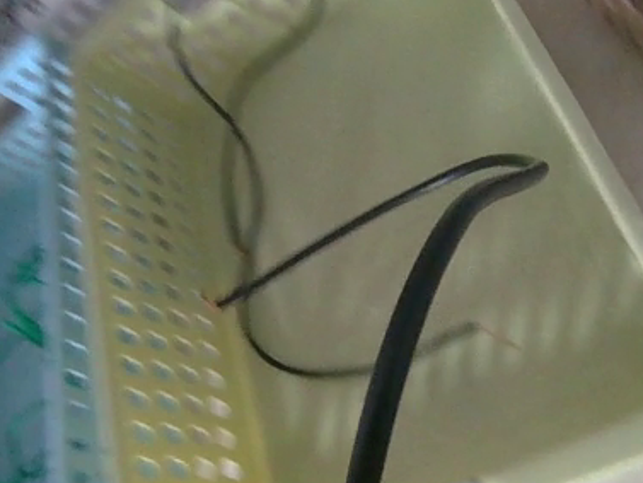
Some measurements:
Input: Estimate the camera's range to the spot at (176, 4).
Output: 0.356 meters.
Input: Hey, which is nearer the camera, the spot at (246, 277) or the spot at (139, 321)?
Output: The spot at (139, 321).
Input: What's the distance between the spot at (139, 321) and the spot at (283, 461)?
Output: 0.093 meters.
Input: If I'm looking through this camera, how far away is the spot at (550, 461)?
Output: 0.164 meters.
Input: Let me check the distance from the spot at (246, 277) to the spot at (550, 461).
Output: 0.218 meters.
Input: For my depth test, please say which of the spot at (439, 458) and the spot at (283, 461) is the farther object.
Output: The spot at (283, 461).
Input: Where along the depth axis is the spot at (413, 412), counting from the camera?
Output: 0.278 meters.
